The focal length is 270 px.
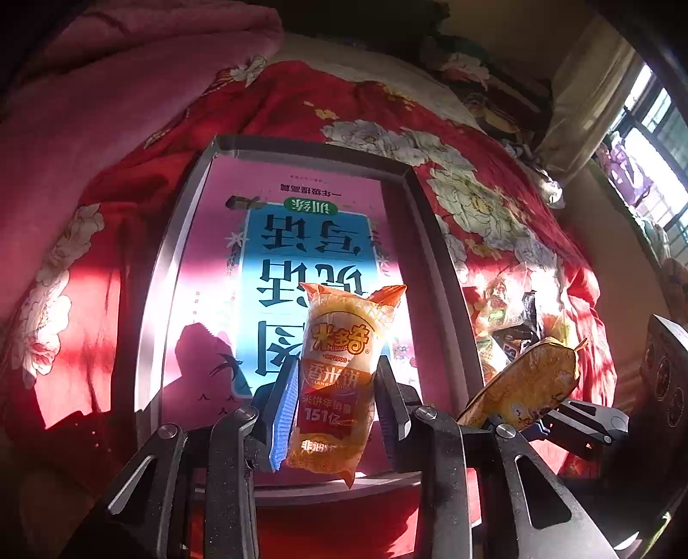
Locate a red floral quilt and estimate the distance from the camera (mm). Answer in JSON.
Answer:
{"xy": [492, 146], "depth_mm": 526}

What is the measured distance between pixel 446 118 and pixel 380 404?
2.396 feet

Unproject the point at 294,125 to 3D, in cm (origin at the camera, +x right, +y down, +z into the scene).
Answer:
(-5.9, -22.7, 30.1)

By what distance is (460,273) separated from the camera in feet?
0.82

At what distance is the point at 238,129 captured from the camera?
26.7 cm

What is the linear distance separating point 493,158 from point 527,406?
62.9cm

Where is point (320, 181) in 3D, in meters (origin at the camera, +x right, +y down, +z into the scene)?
(-0.018, -0.117, 0.257)

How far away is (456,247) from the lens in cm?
26.9

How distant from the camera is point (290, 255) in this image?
0.21m

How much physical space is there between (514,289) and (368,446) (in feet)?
0.61

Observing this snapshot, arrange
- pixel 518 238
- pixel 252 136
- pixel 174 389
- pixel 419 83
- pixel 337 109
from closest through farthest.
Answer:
pixel 174 389
pixel 252 136
pixel 518 238
pixel 337 109
pixel 419 83

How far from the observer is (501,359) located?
0.604ft

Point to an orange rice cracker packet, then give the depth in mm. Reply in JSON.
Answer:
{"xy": [340, 366], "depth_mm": 109}

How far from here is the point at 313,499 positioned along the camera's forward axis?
0.11m

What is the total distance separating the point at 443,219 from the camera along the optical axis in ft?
0.95

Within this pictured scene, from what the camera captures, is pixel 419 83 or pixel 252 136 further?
pixel 419 83

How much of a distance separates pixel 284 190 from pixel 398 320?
0.16 meters

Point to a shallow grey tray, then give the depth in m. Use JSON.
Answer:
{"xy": [434, 241], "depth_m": 0.236}

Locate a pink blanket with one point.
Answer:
(108, 86)

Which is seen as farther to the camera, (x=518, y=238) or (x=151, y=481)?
(x=518, y=238)

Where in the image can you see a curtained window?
(645, 129)

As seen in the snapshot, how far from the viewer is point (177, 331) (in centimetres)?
15.4
